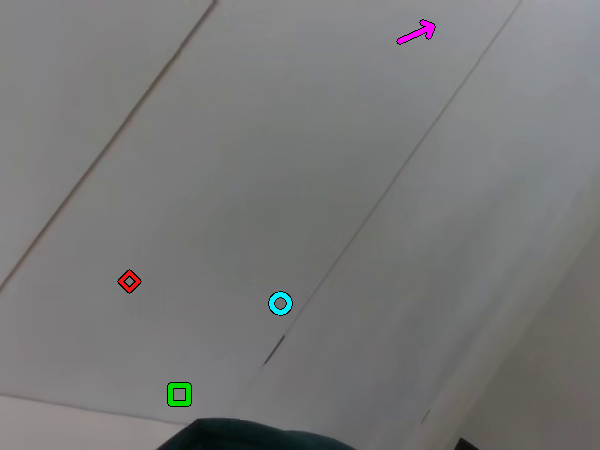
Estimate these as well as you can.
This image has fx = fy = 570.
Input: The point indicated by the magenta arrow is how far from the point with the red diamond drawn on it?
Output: about 43.4 centimeters
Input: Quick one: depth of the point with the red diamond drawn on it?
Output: about 50.6 centimeters
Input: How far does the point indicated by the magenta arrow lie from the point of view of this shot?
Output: about 65.2 centimeters
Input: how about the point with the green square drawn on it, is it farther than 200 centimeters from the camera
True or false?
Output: false
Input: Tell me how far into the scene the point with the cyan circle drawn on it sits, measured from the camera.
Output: about 69.1 centimeters
